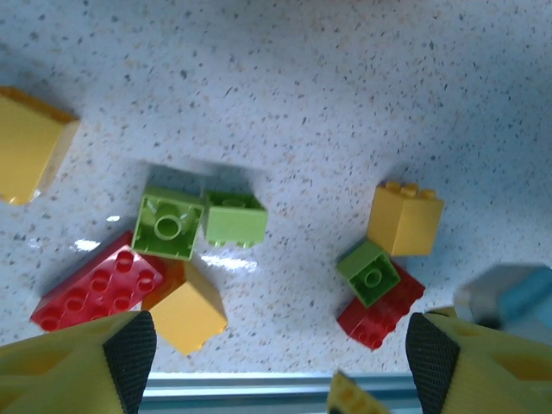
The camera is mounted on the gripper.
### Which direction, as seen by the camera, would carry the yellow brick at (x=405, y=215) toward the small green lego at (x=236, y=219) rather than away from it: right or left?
Left

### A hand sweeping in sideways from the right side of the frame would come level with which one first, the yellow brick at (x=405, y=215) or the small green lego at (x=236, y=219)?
The yellow brick

